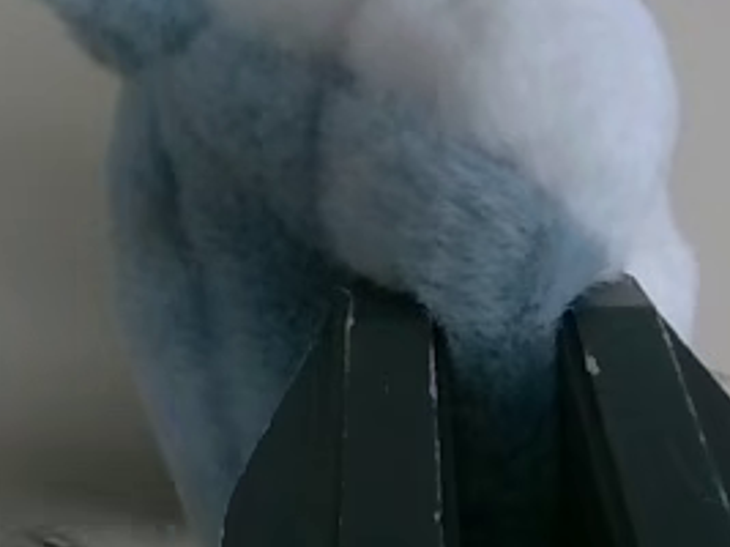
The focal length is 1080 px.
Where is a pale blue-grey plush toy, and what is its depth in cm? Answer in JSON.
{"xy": [408, 91], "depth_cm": 8.2}
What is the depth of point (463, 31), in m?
0.083
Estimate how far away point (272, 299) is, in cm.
9.0
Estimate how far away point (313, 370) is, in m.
0.072
